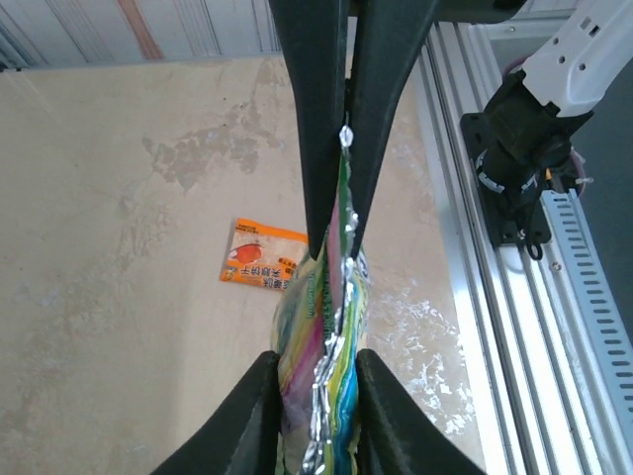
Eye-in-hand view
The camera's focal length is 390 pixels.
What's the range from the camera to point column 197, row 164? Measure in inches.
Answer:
around 20.7 in
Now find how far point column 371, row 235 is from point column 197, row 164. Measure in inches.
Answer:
around 10.0 in
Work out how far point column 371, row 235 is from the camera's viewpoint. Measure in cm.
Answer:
around 47.1 cm
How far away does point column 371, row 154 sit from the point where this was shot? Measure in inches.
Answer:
around 2.9 in
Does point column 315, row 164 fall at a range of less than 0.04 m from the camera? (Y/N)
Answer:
N
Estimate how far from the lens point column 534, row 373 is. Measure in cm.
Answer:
around 39.9 cm
